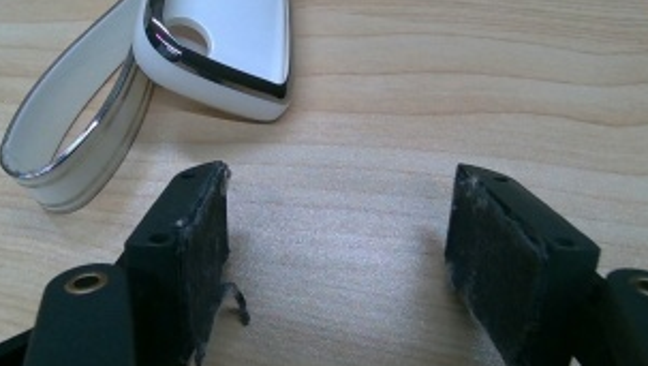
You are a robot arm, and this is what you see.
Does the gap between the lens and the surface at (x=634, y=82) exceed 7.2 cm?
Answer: Yep.
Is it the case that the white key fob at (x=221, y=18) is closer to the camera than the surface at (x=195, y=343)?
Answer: Nope.
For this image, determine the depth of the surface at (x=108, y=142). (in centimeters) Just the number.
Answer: 11.2
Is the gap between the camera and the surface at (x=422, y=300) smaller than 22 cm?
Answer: Yep.
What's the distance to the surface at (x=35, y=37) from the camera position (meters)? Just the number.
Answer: 0.138
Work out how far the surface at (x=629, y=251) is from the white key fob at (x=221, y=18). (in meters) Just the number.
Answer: 0.114
